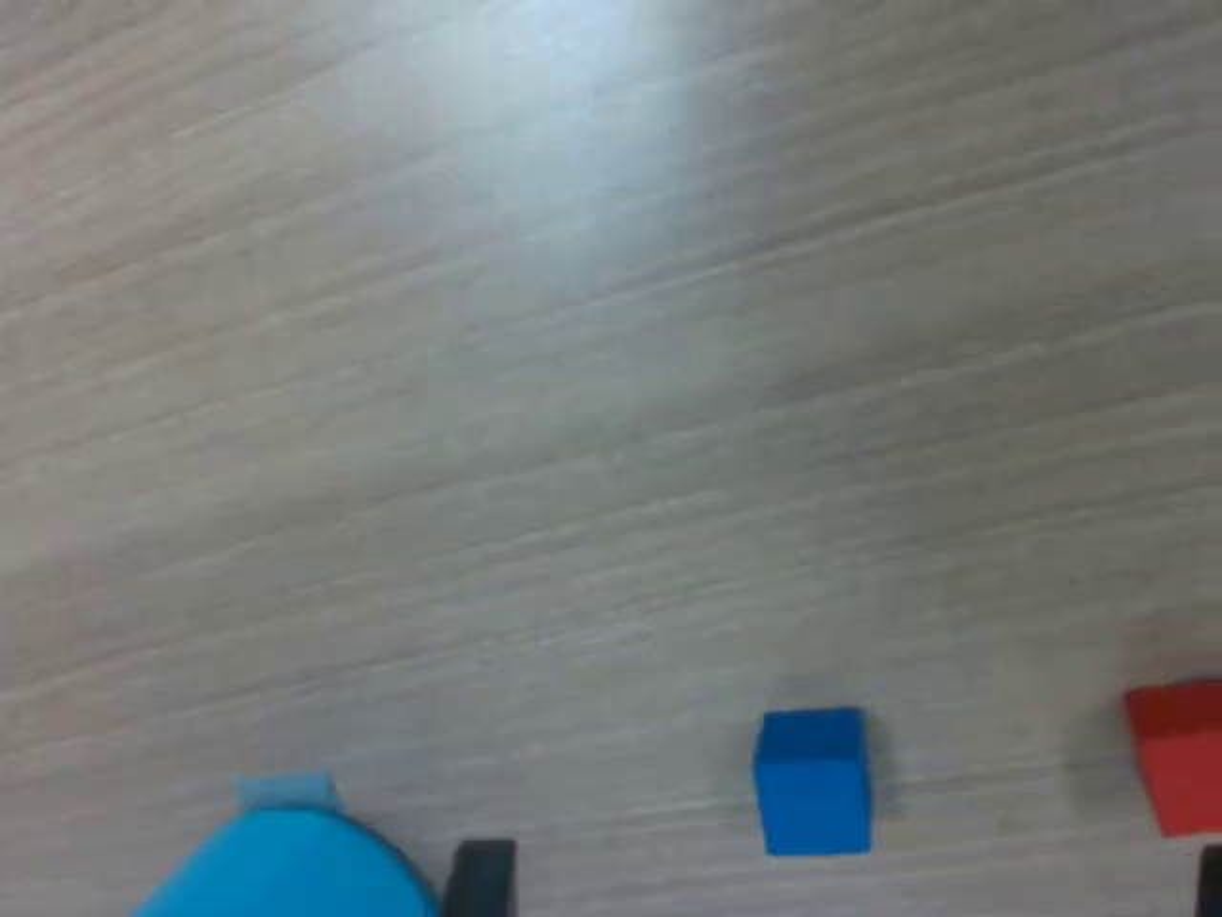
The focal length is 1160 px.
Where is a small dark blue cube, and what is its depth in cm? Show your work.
Pixel: (810, 780)
Opposite edges: (812, 709), (812, 854)
Apparent span = 854 - 709 = 145 px
Real span: about 3.6 cm
Distance from the camera = focal length * real span / apparent span = 1160 * 3.6 / 145 = 28.8 cm
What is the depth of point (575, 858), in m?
0.34
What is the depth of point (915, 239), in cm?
26.8
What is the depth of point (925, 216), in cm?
26.6
